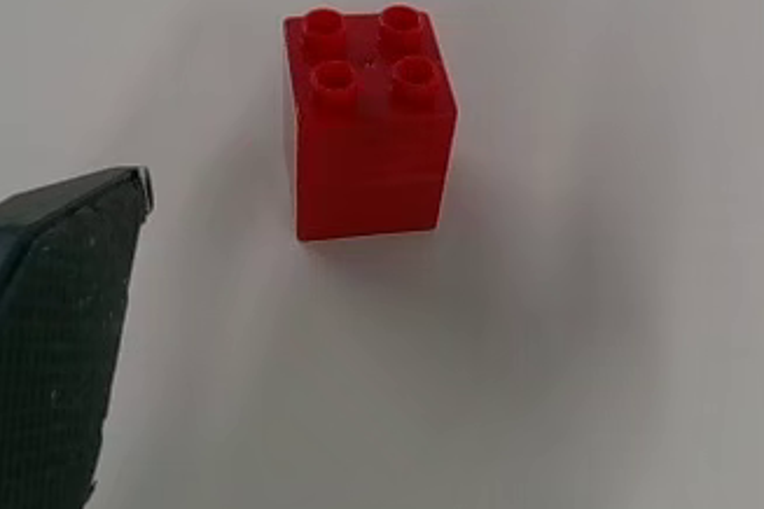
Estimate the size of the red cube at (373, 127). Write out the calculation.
Real span ≈ 4.7 cm
Endpoints: (367, 14), (380, 233)
Span in pixels = √((380 − 367)² + (233 − 14)²) = 219 px
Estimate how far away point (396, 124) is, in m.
0.18
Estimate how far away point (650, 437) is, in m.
0.17
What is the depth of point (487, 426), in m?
0.17
